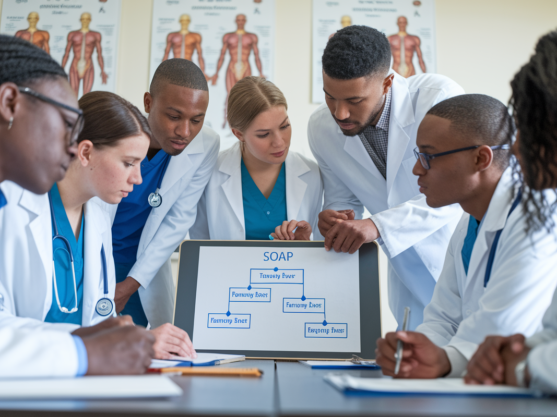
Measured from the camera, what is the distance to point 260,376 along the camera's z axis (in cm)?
95

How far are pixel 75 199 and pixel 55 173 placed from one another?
47cm

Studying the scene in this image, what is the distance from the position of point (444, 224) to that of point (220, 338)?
94 centimetres

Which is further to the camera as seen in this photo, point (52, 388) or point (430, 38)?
point (430, 38)

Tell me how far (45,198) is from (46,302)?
12.3 inches

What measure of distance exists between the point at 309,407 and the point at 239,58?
280cm

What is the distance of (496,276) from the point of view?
3.71ft

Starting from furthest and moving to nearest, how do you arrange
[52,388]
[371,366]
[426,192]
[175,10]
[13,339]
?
[175,10]
[426,192]
[371,366]
[13,339]
[52,388]

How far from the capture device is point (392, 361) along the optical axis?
1019 mm

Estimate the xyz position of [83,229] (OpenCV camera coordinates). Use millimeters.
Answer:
(-611, 66, 1456)

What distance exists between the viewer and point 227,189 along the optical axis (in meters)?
1.99

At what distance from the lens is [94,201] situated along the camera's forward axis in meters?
1.63

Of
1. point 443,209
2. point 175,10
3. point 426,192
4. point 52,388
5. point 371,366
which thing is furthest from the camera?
point 175,10

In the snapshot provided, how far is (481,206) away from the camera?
1.38 meters

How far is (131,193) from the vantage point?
1.91 metres

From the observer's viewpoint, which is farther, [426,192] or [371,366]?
[426,192]

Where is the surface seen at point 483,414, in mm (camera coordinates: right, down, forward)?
(237, 239, 554)

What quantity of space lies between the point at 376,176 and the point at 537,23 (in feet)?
7.00

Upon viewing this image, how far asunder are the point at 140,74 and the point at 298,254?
6.90 ft

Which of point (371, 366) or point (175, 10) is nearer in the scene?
point (371, 366)

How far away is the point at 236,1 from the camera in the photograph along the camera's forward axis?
10.3 ft

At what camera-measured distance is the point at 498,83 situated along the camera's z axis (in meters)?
3.18

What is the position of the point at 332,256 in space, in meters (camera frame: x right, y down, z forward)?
(0.18, 0.16, 1.55)
